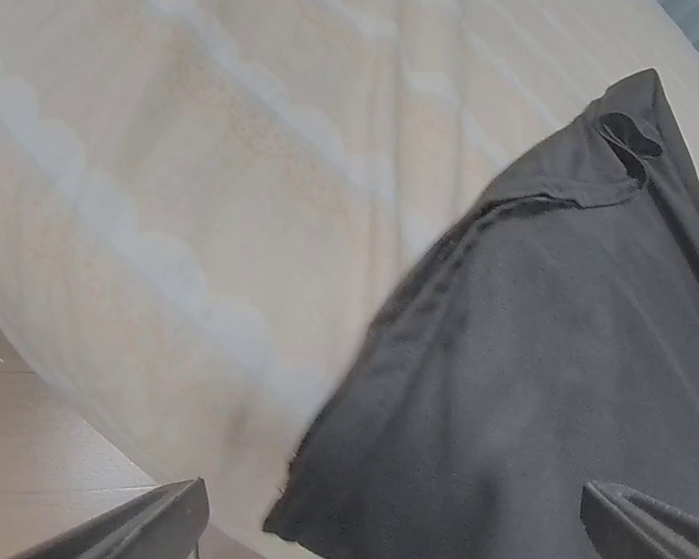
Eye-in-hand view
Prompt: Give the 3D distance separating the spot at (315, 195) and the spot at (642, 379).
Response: 18.4 cm

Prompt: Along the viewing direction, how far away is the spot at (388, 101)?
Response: 16.7 cm

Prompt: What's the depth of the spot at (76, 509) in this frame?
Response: 35.6 cm

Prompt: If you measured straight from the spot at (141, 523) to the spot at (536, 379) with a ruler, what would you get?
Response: 13.8 cm

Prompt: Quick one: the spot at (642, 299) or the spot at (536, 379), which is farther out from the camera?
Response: the spot at (642, 299)

